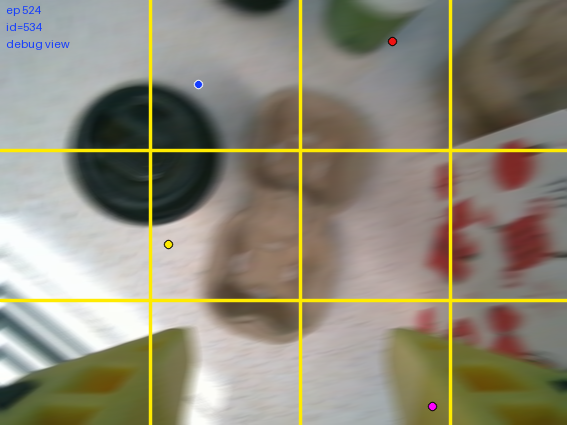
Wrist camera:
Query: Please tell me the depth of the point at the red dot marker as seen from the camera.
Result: 0.362 meters
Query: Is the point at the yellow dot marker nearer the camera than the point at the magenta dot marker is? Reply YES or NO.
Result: NO
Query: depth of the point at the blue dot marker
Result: 0.327 meters
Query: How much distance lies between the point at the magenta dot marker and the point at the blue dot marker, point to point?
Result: 0.326 meters
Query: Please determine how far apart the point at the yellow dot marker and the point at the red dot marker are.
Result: 0.307 meters
